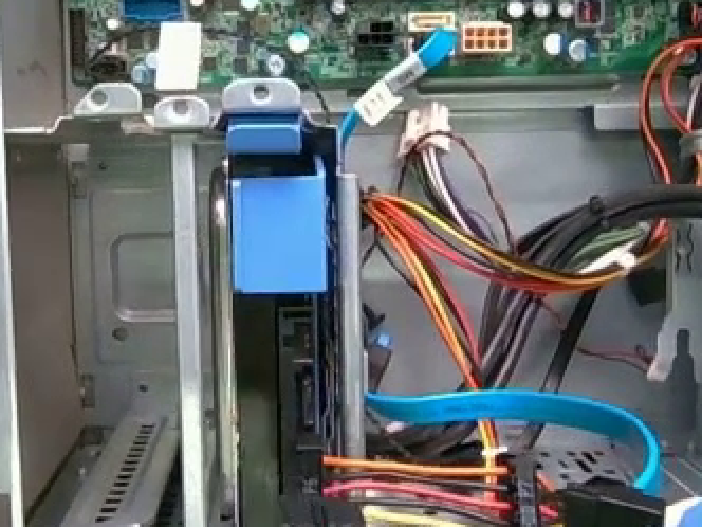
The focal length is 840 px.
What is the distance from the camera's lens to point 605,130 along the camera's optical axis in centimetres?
34.6

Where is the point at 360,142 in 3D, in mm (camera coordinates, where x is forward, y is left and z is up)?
(337, -3, 49)

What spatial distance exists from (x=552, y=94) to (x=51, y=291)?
209 mm

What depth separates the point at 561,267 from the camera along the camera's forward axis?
0.301m

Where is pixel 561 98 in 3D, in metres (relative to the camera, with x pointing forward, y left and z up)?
(0.340, -0.083, 0.066)

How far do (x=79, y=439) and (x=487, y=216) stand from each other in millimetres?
187

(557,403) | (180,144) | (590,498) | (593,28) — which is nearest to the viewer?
(590,498)

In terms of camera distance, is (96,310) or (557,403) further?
(96,310)

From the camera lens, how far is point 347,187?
0.198 metres

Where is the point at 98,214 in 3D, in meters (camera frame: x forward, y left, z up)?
(0.335, 0.104, 0.020)

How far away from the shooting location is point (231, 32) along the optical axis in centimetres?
31.5

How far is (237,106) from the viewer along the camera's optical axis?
0.181 m

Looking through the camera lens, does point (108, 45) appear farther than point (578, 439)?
No

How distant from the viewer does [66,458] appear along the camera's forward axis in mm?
308

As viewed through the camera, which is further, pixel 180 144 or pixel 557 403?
pixel 557 403

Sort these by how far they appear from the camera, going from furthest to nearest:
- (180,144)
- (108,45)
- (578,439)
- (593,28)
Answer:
(578,439) > (593,28) > (108,45) > (180,144)

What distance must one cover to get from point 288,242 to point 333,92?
0.508 ft

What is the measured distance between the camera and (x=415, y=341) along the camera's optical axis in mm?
355

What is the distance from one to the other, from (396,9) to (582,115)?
3.44 inches

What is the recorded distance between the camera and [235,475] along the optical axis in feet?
0.653

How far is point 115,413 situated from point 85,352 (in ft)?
0.094

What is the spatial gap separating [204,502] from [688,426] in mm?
238

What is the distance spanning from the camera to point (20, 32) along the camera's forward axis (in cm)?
26.5
